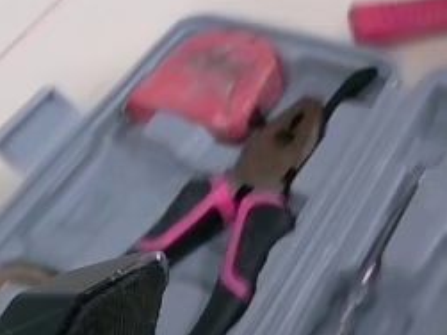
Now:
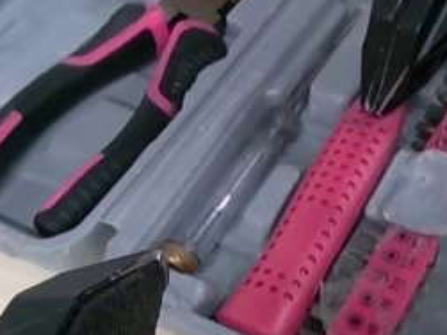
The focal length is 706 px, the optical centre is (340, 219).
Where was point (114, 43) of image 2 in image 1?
[184, 224]
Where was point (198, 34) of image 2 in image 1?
[264, 210]
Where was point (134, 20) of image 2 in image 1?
[201, 198]
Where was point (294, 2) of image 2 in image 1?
[356, 166]
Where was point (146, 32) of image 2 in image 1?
[214, 211]
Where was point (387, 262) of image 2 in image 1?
out of view
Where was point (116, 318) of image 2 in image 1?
on the gripper
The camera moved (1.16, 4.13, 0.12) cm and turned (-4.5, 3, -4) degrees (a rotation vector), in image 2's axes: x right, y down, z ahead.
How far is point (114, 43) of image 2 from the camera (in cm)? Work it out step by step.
Same point in image 1: (184, 224)
Lens distortion: small
Corrected for the turn = (184, 224) rotated by (4.5, -3, 4) degrees = (146, 156)
Disparity in y = 156 - 43 = 113 px
Pixels from centre = 156 - 219 = -63 px
Depth = (focal length * move down - pixels from centre * move ahead) / disparity = (706 * 4.13 - (-63) * 0.12) / 113 = (2915.78 - (-7.56)) / 113 = 2923.34 / 113 = 25.9 cm
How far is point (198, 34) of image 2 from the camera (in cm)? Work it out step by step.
Same point in image 1: (264, 210)
Lens distortion: small
Corrected for the turn = (264, 210) rotated by (4.5, -3, 4) degrees = (229, 147)
Disparity in y = 147 - 34 = 113 px
Pixels from centre = 147 - 219 = -72 px
Depth = (focal length * move down - pixels from centre * move ahead) / disparity = (706 * 4.13 - (-72) * 0.12) / 113 = (2915.78 - (-8.64)) / 113 = 2924.42 / 113 = 25.9 cm
